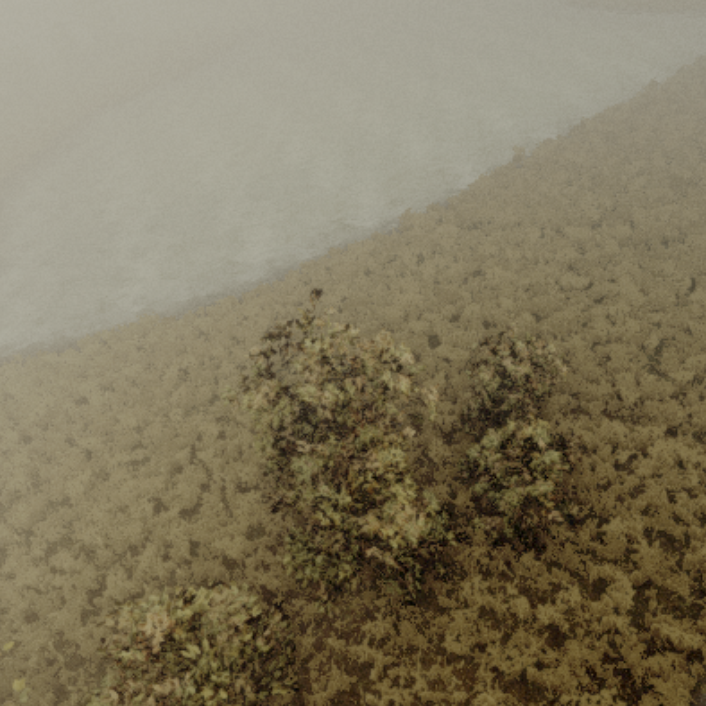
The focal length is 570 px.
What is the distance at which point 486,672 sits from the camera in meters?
10.2

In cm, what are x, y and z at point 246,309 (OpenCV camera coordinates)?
(-362, -154, 1943)

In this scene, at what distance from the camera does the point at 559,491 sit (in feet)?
39.8

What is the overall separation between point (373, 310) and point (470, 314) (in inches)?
119

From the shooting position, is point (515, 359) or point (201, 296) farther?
point (201, 296)

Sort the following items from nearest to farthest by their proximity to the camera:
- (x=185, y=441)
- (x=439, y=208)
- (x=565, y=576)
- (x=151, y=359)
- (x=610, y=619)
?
(x=610, y=619) → (x=565, y=576) → (x=185, y=441) → (x=151, y=359) → (x=439, y=208)

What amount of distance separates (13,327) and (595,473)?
68.8 ft

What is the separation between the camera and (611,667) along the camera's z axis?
9.64 metres

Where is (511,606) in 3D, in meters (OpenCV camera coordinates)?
(2.90, 4.60, 10.77)

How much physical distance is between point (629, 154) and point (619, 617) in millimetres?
19715

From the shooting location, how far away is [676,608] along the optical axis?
10590 mm

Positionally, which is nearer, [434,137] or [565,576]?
[565,576]

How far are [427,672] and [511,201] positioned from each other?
17.3 metres

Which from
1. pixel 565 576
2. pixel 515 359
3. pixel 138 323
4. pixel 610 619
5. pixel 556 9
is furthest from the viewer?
pixel 556 9

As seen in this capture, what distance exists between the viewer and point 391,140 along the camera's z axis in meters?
31.7

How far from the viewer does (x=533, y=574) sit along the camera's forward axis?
11.2m

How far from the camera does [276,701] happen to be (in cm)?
1001

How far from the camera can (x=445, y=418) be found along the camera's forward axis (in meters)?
14.1

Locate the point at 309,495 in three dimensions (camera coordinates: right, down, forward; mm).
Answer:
(-763, 2453, 10153)

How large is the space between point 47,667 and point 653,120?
3006 cm

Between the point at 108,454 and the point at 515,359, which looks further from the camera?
the point at 108,454
